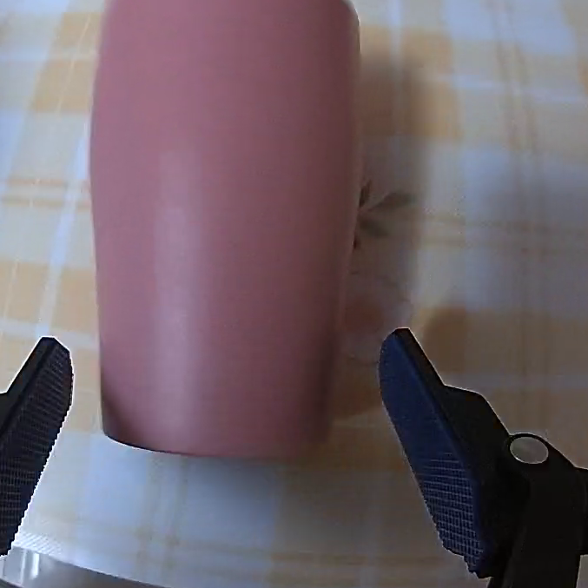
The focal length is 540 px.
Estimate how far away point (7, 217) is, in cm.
17.3
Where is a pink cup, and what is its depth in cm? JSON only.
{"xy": [221, 211], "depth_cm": 10.7}
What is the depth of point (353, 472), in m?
0.134
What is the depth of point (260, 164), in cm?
10.8
